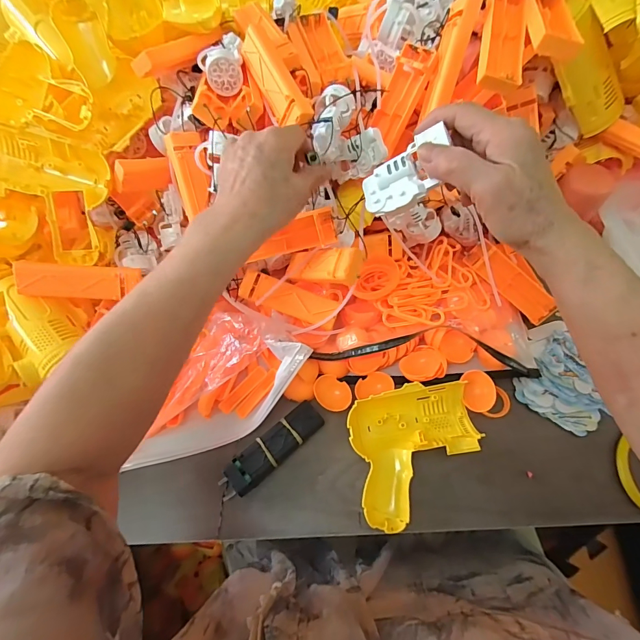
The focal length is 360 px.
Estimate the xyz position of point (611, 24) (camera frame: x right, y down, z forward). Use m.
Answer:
(0.247, -0.251, 0.309)

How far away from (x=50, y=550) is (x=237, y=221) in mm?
211

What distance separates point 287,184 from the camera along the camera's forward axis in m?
0.275

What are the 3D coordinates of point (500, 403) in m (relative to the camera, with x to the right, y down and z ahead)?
(0.195, 0.090, 0.395)

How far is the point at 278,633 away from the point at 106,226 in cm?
42.0

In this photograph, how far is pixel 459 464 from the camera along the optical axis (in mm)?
370

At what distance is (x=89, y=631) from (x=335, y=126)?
0.376m

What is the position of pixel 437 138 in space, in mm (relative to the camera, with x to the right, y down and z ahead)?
(78, -120, 242)

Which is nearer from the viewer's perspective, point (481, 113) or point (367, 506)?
point (481, 113)

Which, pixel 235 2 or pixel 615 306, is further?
pixel 235 2

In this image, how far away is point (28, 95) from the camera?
1.289 ft

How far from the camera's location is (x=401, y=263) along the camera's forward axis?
16.56 inches

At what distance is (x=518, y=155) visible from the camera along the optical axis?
0.218m

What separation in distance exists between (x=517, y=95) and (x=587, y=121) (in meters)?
0.086

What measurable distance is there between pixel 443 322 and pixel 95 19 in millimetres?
469

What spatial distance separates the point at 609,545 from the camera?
0.549 metres

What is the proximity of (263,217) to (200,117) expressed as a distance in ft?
0.533

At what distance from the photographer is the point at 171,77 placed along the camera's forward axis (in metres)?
0.401

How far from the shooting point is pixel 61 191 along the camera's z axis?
15.51 inches

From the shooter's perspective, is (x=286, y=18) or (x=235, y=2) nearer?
(x=286, y=18)

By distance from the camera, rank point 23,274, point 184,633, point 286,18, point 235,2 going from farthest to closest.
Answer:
point 235,2 > point 286,18 > point 23,274 > point 184,633

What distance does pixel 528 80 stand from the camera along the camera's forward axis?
1.217ft

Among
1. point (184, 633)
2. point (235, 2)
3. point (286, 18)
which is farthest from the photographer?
point (235, 2)
